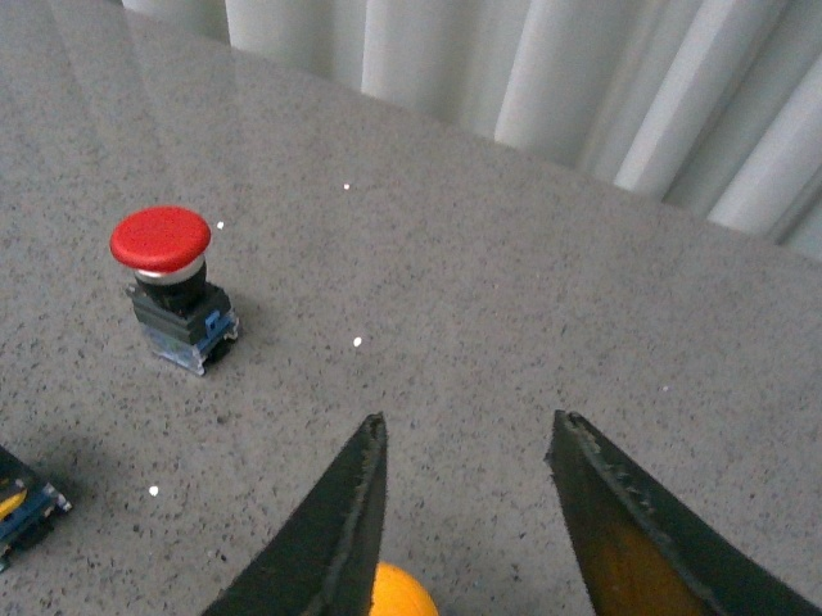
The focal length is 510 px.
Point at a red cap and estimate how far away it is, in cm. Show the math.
Pixel: (161, 238)
Edge pixels: (111, 239), (209, 239)
Size in the image = 209 − 111 = 98 px
Actual size ≈ 3.8 cm
Distance from the camera = focal length × actual size / size in the image = 510 × 3.8 / 98 = 19.8 cm
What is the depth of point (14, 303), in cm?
27.6
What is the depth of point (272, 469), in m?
0.233
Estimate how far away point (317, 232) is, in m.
0.349
